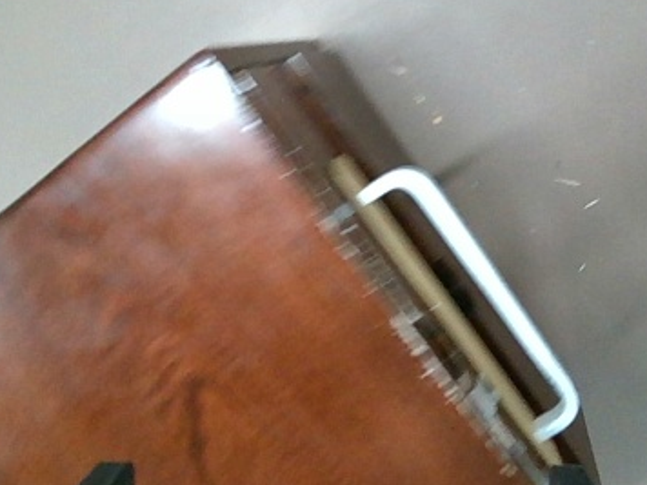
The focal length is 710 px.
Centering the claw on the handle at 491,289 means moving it 2.4in right and 0.3in up.
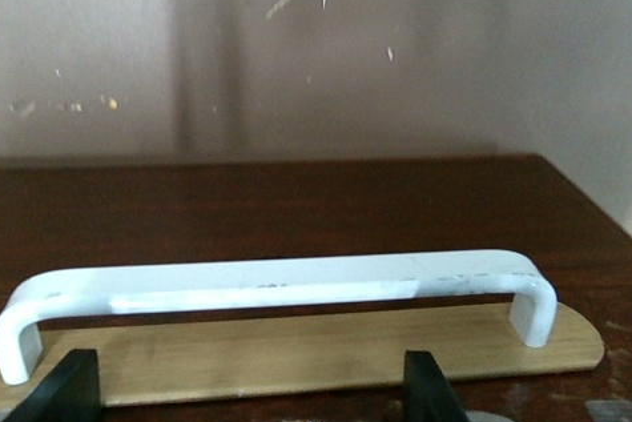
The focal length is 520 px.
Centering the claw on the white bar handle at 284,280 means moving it 0.4in right and 1.2in up.
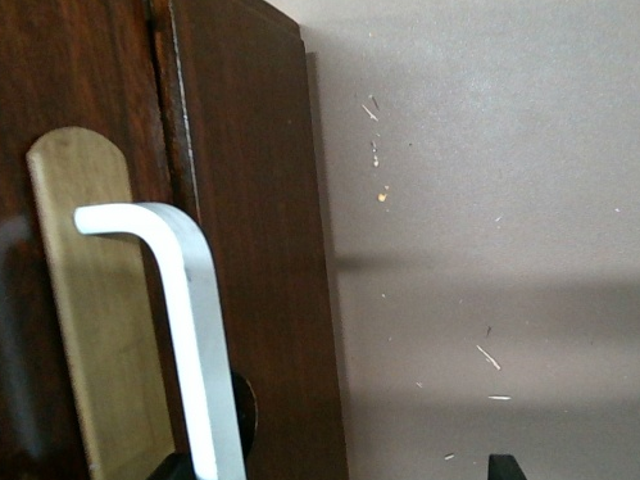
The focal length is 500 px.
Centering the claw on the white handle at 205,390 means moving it 1.4in left and 1.4in up.
